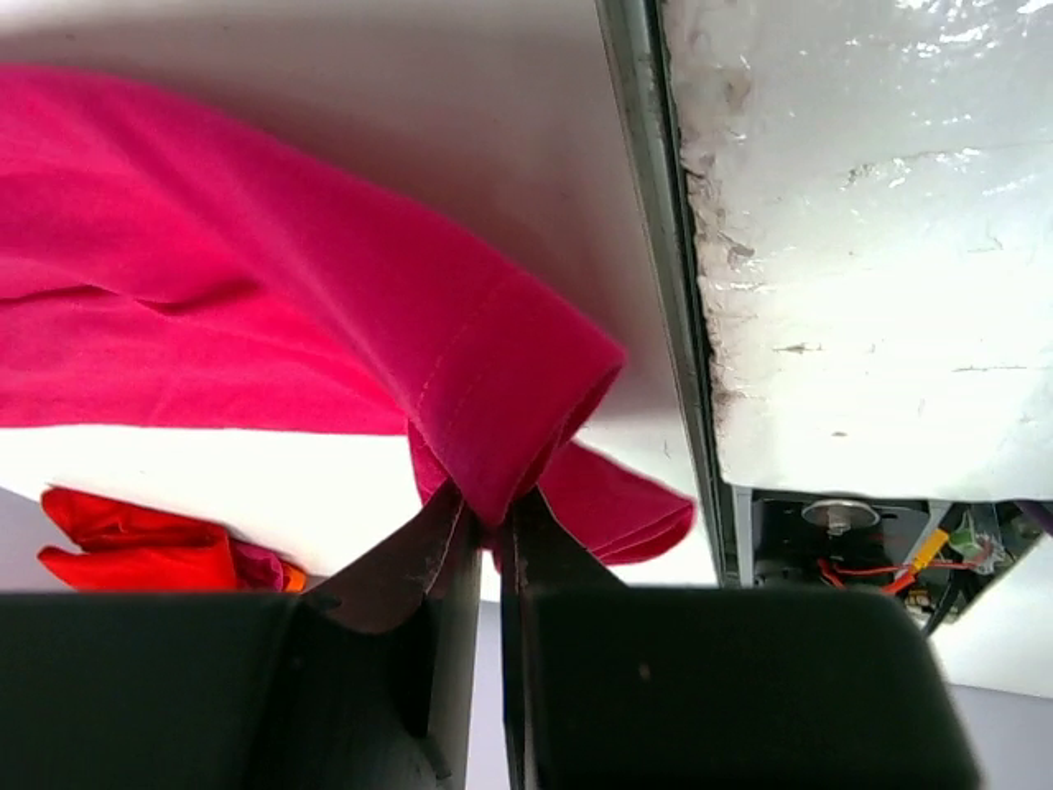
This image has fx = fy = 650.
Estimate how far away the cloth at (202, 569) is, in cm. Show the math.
True size ≈ 20.1 cm
Opposite edges: (70, 538), (285, 589)
Apparent size = √((285 − 70)² + (589 − 538)²) = 221 px
Depth = focal length × true size / apparent size = 650 × 20.1 / 221 = 59.1 cm
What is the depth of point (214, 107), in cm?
15.3
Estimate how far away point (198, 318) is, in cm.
22.6
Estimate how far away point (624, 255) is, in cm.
17.1
